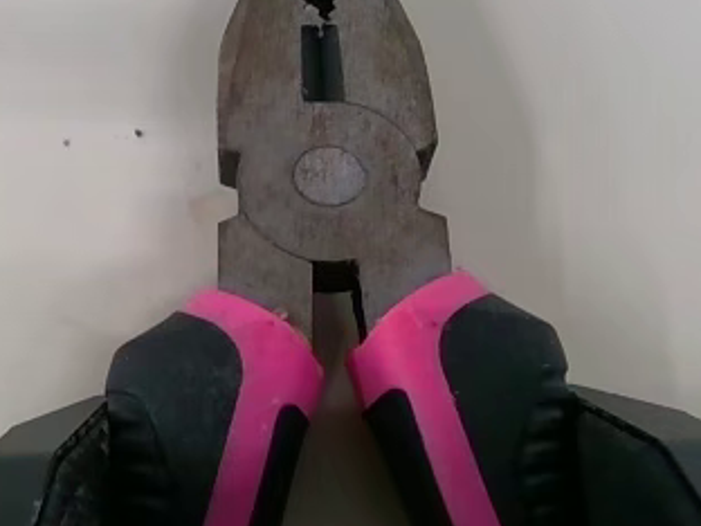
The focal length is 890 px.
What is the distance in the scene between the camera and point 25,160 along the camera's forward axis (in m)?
0.122

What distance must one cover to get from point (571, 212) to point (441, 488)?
56 mm

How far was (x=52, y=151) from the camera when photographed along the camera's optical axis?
123mm

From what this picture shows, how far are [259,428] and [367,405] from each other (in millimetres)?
11

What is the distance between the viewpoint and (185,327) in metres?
0.093

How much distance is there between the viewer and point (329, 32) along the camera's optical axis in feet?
0.390

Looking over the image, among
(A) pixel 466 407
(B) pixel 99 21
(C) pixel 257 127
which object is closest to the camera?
(A) pixel 466 407

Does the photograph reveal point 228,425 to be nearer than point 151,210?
Yes

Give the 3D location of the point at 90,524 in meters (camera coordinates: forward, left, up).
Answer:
(0.075, 0.023, -0.023)

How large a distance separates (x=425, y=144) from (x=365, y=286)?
2.2cm

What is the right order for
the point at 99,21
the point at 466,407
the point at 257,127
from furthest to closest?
the point at 99,21
the point at 257,127
the point at 466,407

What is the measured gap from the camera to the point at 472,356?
0.288ft

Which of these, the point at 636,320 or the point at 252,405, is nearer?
the point at 252,405

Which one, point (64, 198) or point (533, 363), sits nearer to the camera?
point (533, 363)

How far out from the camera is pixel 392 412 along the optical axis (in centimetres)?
8.7

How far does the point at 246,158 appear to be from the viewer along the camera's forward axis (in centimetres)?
10.8

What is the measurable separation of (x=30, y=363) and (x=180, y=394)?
0.030 m

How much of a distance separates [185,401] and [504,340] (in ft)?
0.105

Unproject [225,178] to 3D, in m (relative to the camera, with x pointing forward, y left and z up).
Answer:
(0.116, 0.016, 0.011)

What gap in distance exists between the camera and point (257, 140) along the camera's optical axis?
110 millimetres

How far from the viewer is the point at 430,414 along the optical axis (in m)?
0.085

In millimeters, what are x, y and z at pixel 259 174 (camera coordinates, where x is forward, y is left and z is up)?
(107, 11, 11)
